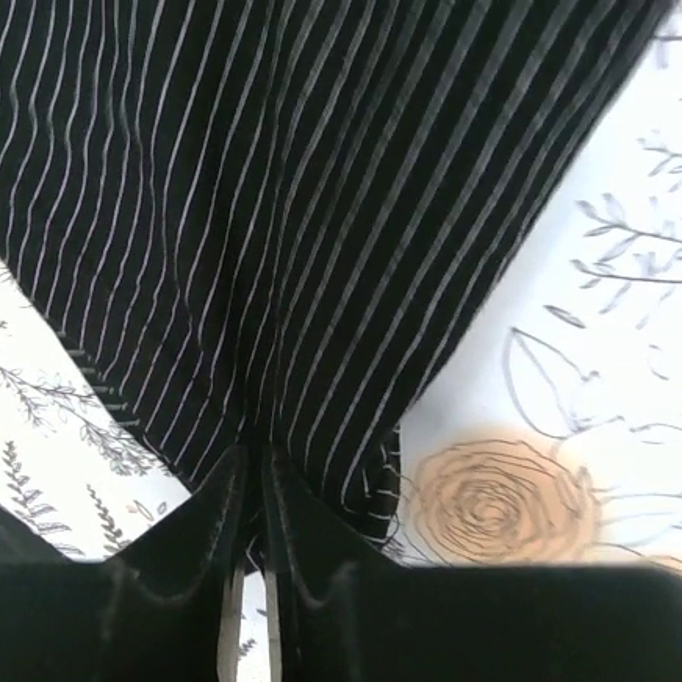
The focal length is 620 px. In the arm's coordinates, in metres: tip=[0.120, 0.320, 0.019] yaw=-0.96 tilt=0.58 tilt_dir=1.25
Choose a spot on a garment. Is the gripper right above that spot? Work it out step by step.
Garment: pixel (257, 204)
Spot straight below the gripper: (257, 458)
Error right in the image ≈ -0.002 m
Error up in the image ≈ 0.060 m
Image right, in the arm's axes = (cos(yaw), sin(yaw)) = (cos(-0.96), sin(-0.96)) = (0.574, -0.819)
Image up, in the arm's axes = (-sin(yaw), cos(yaw)) = (0.819, 0.574)
Move = error right · image right + error up · image up = -0.002 · (0.574, -0.819) + 0.060 · (0.819, 0.574) = (0.048, 0.036) m
Goal = tip + move = (0.120, 0.320) + (0.048, 0.036) = (0.168, 0.356) m
Distance to move = √(0.048² + 0.036²) = 0.060 m
Lined up (within 0.02 m)? 0.060 ≥ 0.02, so no
